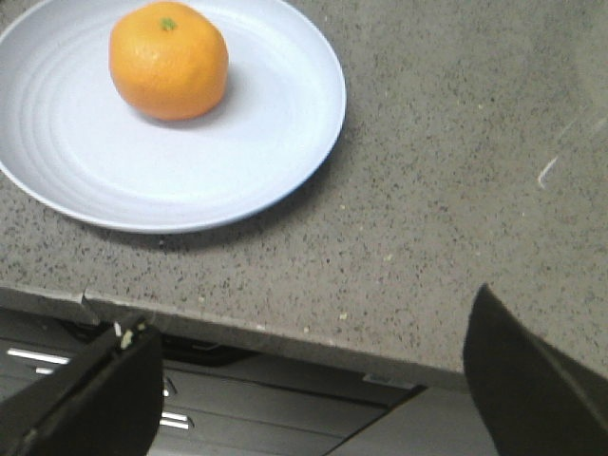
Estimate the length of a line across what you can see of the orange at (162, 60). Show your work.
Real size ≈ 7.2 cm
Endpoints: (108, 60), (228, 60)
Size in the image = 228 - 108 = 120 px
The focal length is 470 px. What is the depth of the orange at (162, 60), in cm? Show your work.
Distance from the camera = focal length · real size / size in the image = 470 · 7.2 / 120 = 28.2 cm
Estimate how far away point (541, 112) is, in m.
0.368
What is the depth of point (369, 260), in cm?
28.2
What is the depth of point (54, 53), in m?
0.328
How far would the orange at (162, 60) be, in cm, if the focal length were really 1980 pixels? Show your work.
Distance from the camera = focal length · real size / size in the image = 1980 · 7.2 / 120 = 118.8 cm
